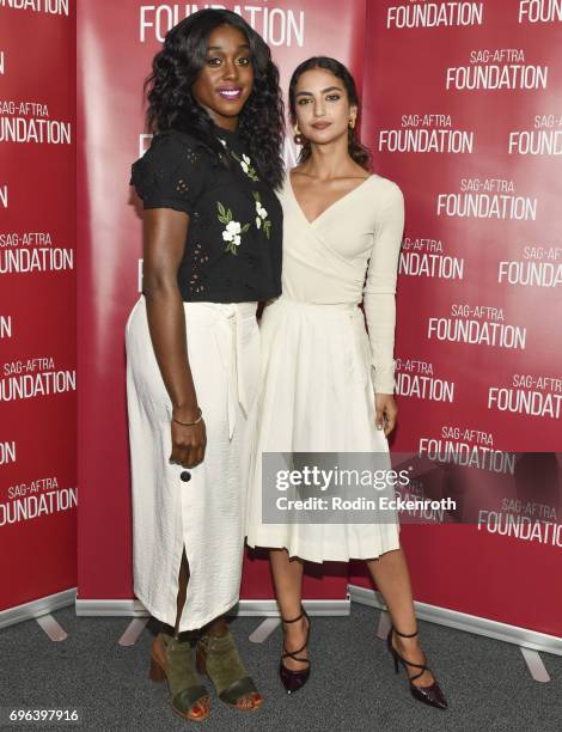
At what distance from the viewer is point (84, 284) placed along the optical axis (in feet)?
9.01

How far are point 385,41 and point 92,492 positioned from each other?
1812mm

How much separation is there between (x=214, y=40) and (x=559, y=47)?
109 centimetres

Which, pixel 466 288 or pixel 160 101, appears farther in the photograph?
pixel 466 288

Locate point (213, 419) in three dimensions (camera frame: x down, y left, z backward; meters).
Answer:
(0.14, 0.18, -2.20)

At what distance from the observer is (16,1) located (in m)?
2.59

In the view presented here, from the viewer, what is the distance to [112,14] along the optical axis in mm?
2592

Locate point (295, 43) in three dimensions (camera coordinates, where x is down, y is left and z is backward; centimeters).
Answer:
(-101, -5, -262)

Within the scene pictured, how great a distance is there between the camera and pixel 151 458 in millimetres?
2289

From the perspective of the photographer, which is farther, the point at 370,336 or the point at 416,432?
the point at 416,432

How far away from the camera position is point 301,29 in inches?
103

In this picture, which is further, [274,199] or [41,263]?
[41,263]

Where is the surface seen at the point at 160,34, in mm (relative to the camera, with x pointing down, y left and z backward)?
(-1036, 375, -2611)

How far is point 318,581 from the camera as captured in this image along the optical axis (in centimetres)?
300

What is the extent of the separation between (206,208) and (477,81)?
110 cm

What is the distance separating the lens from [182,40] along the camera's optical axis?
6.88ft

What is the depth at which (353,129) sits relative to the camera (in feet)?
8.18

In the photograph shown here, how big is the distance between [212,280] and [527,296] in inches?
43.2

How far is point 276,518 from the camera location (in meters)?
2.54

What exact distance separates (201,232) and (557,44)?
1.28 m

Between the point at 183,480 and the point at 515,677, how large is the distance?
1.31 m
